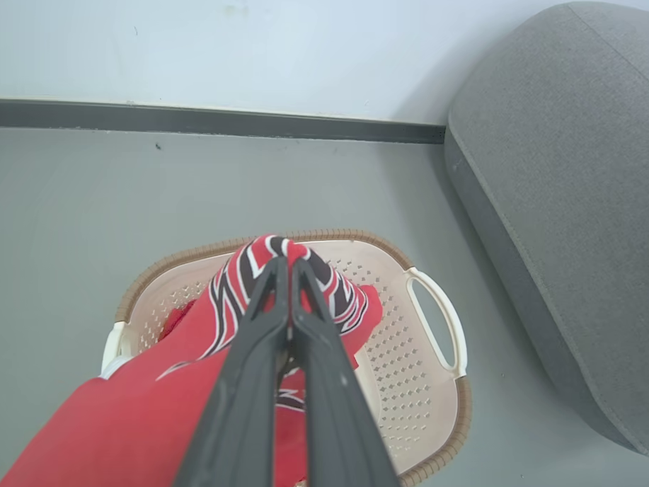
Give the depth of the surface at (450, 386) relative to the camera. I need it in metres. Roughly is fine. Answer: roughly 0.33 m
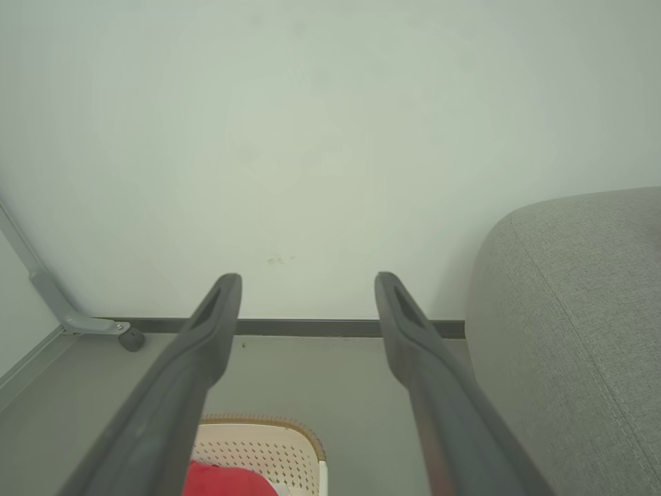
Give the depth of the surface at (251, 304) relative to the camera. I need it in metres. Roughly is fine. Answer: roughly 0.77 m
